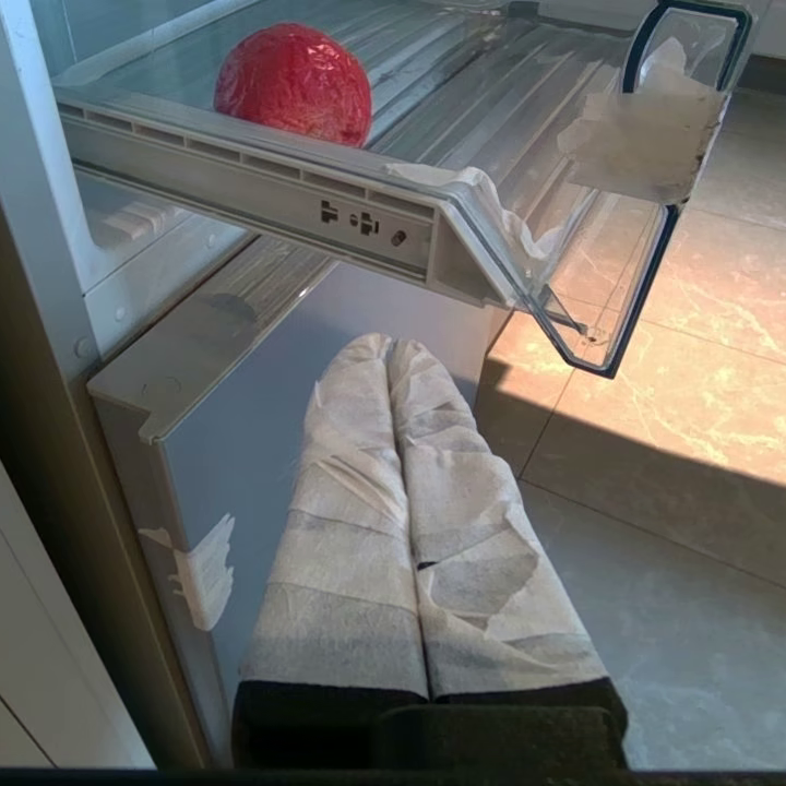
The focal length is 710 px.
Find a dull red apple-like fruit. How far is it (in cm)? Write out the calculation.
Location: (292, 80)
Endpoints: (225, 60), (370, 96)
Size in pixels = sqrt((370 - 225)^2 + (96 - 60)^2) = 149 px
Real size: about 7.1 cm
Depth = focal length * real size / size in pixels = 710 * 7.1 / 149 = 33.8 cm
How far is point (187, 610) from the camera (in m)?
0.46
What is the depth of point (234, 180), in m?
0.31
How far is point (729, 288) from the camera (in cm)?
178.1
